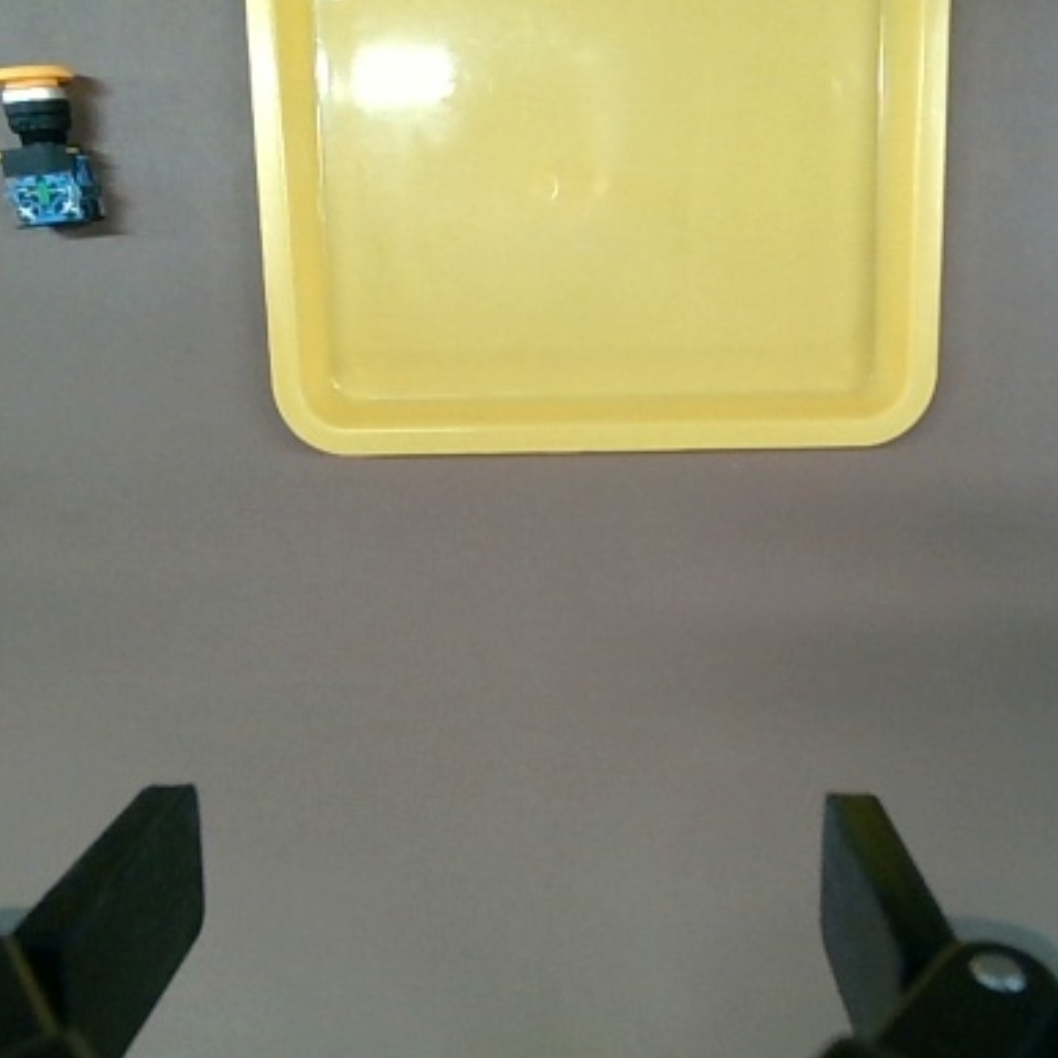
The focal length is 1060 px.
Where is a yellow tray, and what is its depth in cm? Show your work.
Position in the image: (600, 151)
Opposite edges: (261, 179), (942, 165)
Size in the image = √((942 − 261)² + (179 − 165)²) = 681 px
True size ≈ 33.7 cm
Depth = focal length × true size / size in the image = 1060 × 33.7 / 681 = 52.5 cm
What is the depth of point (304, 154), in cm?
53.3
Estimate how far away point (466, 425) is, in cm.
54.5
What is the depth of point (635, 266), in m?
0.550
